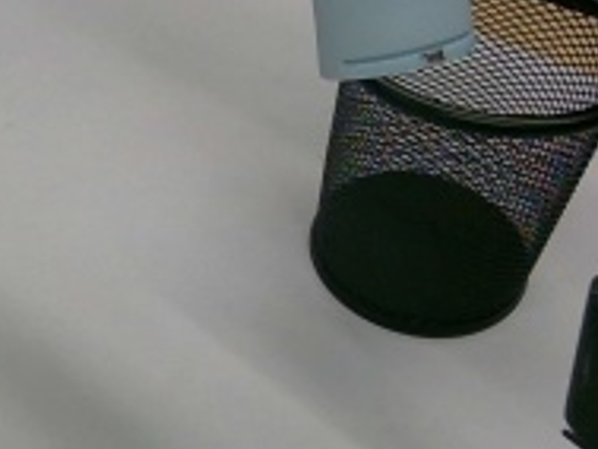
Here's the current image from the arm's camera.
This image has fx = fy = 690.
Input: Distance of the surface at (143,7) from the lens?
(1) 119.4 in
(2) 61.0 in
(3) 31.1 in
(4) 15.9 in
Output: 4
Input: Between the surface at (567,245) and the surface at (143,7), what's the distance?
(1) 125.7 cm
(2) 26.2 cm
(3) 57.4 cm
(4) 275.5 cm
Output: 2
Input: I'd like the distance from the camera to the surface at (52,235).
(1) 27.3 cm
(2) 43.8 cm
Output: 1
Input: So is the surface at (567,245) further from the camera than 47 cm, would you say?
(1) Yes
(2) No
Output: 2
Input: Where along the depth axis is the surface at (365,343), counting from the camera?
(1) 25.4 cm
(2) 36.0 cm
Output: 1
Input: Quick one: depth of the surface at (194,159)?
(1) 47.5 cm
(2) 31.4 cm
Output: 2
